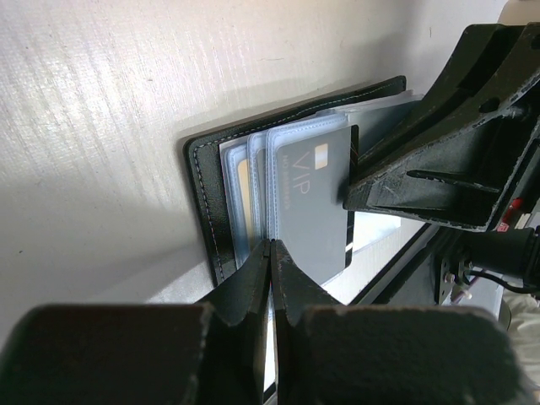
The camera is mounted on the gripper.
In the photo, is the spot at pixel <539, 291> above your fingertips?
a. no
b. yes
a
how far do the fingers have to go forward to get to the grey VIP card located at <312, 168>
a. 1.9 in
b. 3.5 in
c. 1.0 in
c
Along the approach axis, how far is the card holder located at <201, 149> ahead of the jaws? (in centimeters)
1.0 cm
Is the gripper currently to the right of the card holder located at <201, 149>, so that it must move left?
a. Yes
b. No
a
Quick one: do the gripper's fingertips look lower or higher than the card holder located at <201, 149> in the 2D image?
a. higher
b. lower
b
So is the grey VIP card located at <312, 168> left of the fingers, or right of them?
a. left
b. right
b
